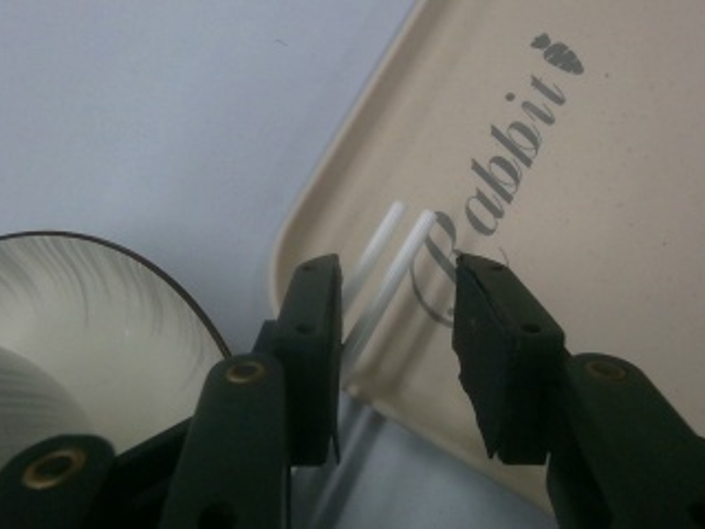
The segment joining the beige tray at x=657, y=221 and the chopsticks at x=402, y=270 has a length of 0.07m.
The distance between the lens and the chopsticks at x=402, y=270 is 0.15m.
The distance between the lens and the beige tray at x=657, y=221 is 0.14m.
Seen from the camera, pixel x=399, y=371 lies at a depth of 0.14m.
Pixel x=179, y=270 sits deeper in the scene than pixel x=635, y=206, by 0.03m.
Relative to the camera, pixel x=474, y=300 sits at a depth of 0.09m.
